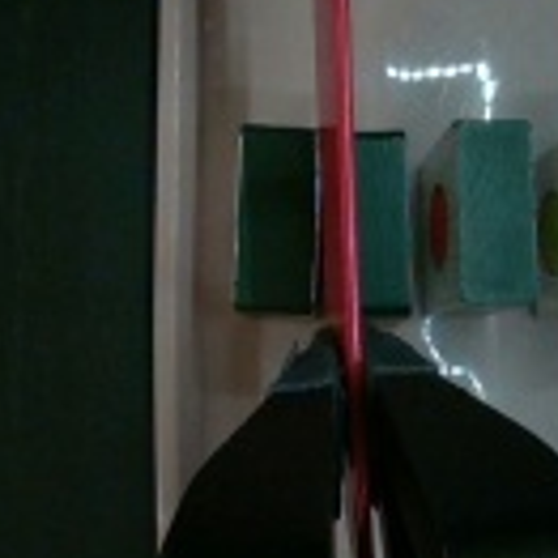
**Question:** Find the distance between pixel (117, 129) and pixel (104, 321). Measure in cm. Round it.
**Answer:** 5 cm

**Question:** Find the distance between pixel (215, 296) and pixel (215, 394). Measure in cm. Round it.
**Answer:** 3 cm

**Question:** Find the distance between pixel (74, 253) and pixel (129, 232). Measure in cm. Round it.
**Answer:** 2 cm

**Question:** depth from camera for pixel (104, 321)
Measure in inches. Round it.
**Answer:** 9 in

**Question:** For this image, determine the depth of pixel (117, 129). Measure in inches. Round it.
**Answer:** 10 in

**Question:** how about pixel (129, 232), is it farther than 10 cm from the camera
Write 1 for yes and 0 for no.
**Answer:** 1

